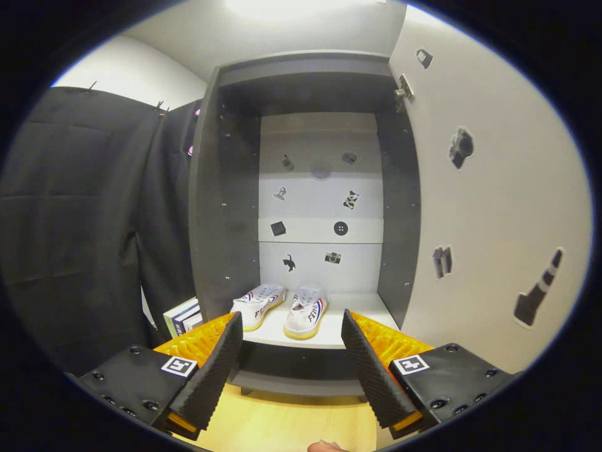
**Question:** At what distance from the camera does the shoe cabinet seen at (224, 207) appear? Give it in centimeters.
**Answer:** 37.4 centimeters.

**Question:** Compare the depth of the spot at (162, 360) and the smooth white bottom shelf seen at (328, 333). Which is farther?
**Answer:** The smooth white bottom shelf seen at (328, 333).

**Question:** Tell me if the spot at (356, 267) is beyond 20 centimeters from the camera.
**Answer:** Yes.

**Question:** in the picture how much farther away the spot at (179, 127) is than the spot at (295, 134)
Give it in centimeters.
**Answer:** 17.1 centimeters.

**Question:** Checking: how far is the spot at (156, 176) from my camera right now? Give it in centimeters.
**Answer:** 71.3 centimeters.

